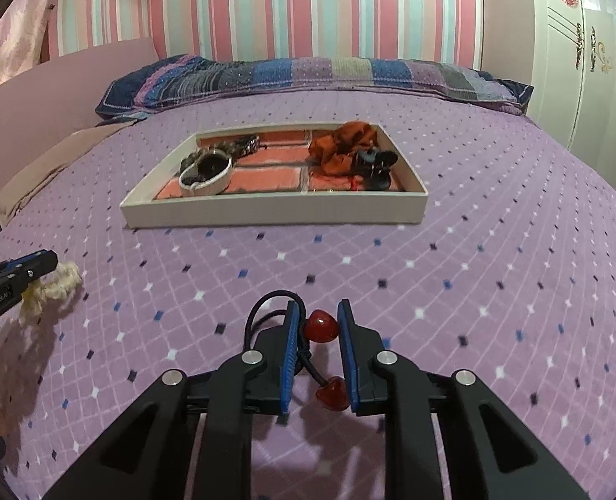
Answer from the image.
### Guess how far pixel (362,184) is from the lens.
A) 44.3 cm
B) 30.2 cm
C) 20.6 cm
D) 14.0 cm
B

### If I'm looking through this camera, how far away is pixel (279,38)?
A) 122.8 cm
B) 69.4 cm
A

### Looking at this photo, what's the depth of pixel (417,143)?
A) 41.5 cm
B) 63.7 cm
A

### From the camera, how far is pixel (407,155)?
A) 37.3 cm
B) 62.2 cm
A

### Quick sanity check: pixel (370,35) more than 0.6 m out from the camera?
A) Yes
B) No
A

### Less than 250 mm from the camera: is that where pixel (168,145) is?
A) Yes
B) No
B

